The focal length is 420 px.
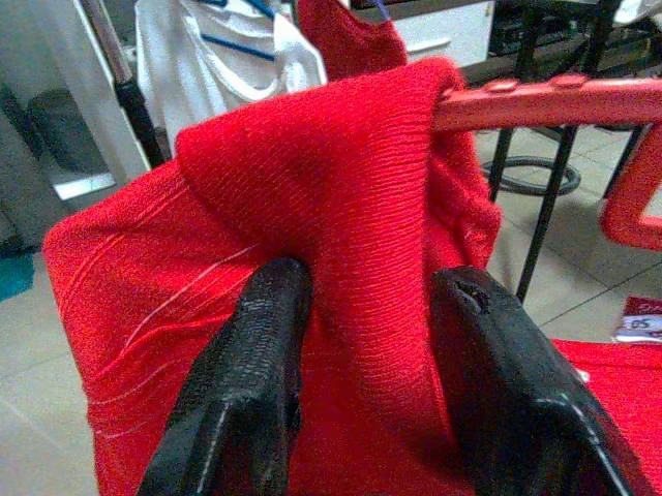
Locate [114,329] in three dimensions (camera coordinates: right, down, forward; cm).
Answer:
(-5.6, 2.1, 10.8)

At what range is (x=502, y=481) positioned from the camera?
6.3 centimetres

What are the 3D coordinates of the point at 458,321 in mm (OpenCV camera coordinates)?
(21, 13, 73)

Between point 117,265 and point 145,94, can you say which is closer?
point 117,265

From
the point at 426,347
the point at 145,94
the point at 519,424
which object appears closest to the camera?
the point at 519,424

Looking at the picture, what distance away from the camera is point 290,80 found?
0.462 meters

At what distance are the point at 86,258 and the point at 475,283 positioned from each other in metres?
0.092

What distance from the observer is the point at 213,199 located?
0.098 metres

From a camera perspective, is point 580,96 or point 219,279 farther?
point 219,279

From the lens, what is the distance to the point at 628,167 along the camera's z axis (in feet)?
0.280

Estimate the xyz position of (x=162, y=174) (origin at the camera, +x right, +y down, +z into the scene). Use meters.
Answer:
(-0.041, -0.017, 0.101)

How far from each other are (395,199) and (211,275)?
0.177 ft

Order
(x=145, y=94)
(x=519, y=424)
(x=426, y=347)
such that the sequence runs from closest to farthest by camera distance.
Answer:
(x=519, y=424)
(x=426, y=347)
(x=145, y=94)

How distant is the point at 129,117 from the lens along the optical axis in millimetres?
511

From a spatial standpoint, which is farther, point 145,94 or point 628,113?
point 145,94

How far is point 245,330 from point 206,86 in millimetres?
548

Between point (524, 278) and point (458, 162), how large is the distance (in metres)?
0.883

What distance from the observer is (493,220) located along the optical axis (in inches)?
4.21

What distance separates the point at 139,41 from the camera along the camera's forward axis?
0.543 m

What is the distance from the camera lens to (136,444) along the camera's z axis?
4.50 inches

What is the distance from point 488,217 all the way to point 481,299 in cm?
3.7

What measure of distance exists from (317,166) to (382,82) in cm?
2.0

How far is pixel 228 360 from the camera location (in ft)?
0.206
